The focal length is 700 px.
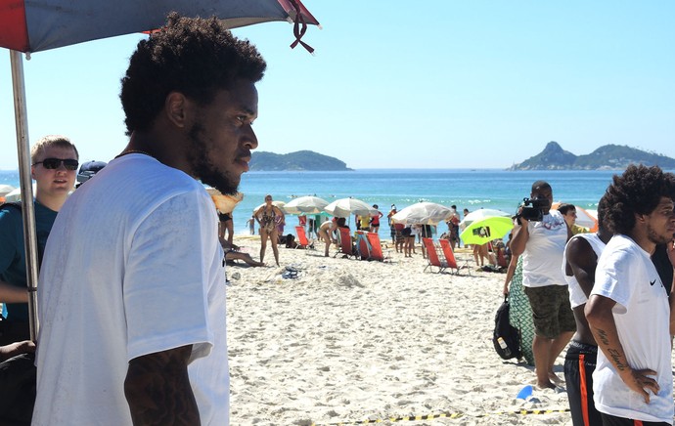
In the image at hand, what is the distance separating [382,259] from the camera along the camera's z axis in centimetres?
1988

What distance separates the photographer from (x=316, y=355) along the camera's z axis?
24.0ft

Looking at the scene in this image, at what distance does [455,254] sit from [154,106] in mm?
22939

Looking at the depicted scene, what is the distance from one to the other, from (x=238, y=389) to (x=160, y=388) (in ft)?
15.7

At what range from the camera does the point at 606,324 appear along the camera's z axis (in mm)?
2707

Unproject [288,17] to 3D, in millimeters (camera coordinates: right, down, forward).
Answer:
(-145, -575, 2043)

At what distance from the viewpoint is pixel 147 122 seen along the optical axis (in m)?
1.44

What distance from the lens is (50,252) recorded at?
134 cm

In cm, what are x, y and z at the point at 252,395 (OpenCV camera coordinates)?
(-69, 148, 564)

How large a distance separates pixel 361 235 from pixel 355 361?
13298 millimetres

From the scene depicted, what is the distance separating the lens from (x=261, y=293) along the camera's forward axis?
11.8 meters

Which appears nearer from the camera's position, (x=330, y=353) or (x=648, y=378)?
(x=648, y=378)

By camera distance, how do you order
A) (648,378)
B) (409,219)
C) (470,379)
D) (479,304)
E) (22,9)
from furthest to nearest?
(409,219), (479,304), (470,379), (648,378), (22,9)

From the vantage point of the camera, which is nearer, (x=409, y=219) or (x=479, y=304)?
(x=479, y=304)

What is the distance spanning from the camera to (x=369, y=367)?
6789 mm

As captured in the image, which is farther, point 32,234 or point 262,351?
point 262,351

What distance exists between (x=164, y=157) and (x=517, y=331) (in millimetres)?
5902

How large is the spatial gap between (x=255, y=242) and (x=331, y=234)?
453 centimetres

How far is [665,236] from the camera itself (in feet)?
9.47

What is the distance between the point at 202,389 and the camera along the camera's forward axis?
1334 millimetres

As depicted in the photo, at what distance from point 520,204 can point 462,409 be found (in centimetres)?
183

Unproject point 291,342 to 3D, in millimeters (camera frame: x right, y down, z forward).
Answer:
(-526, 1467, 7891)

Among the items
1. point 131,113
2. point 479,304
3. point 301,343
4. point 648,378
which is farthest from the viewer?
point 479,304
